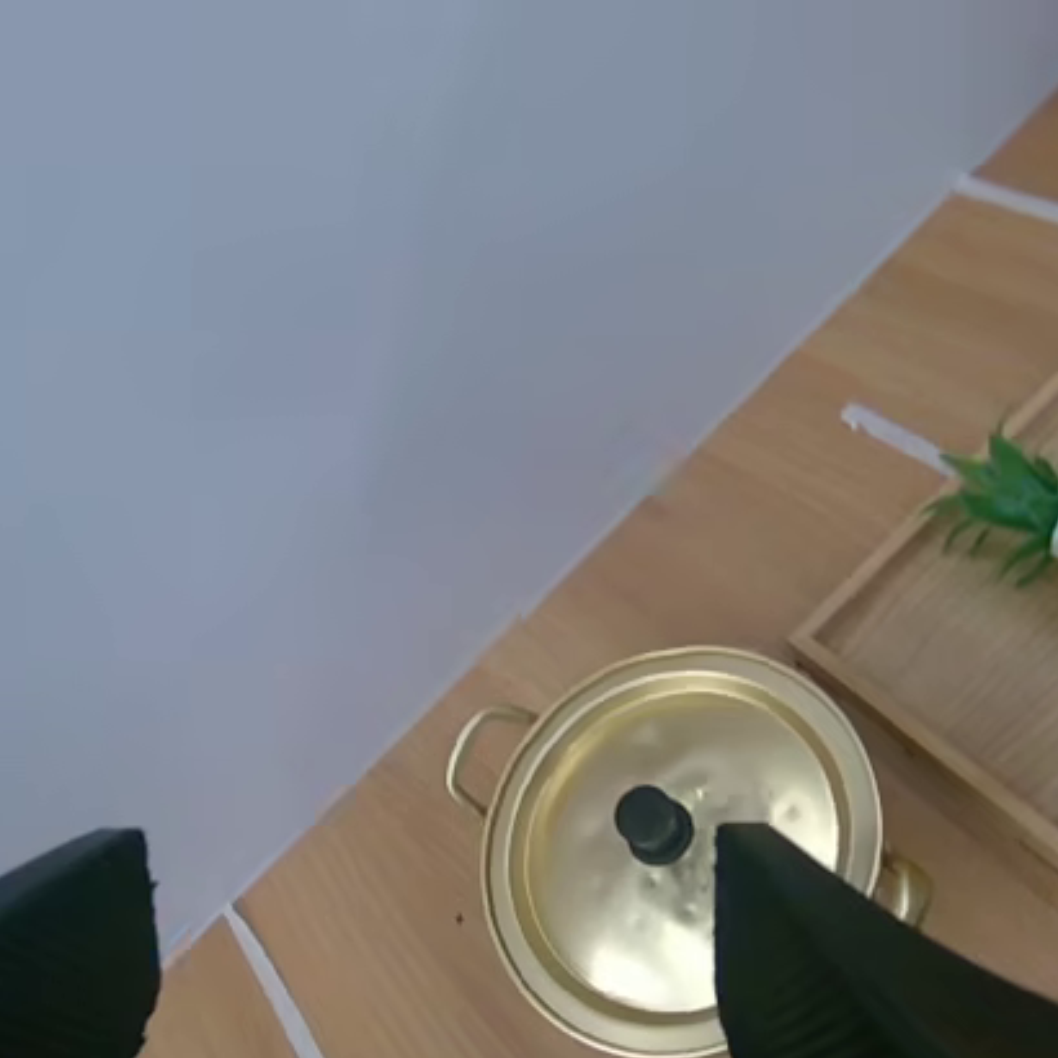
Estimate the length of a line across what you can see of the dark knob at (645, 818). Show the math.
Physical size ~ 3.2 cm
Endpoints: (623, 796), (679, 852)
Apparent size = sqrt((679 - 623)**2 + (852 - 796)**2) = 79 px
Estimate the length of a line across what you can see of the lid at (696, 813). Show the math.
Physical size ~ 16.8 cm
Endpoints: (527, 992), (817, 687)
Apparent size = sqrt((817 - 527)**2 + (992 - 687)**2) = 421 px
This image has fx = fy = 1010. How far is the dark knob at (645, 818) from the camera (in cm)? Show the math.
Distance = focal length * physical size / apparent size = 1010 * 3.2 / 79 = 40.9 cm
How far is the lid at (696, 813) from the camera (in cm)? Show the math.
Distance = focal length * physical size / apparent size = 1010 * 16.8 / 421 = 40.3 cm
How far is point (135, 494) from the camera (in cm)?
40.9
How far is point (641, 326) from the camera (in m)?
0.52
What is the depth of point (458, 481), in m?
0.51
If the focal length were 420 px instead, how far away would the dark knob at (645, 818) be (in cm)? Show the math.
Distance = focal length * physical size / apparent size = 420 * 3.2 / 79 = 17.0 cm
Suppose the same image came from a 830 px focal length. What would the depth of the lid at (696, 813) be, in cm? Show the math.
Distance = focal length * physical size / apparent size = 830 * 16.8 / 421 = 33.1 cm
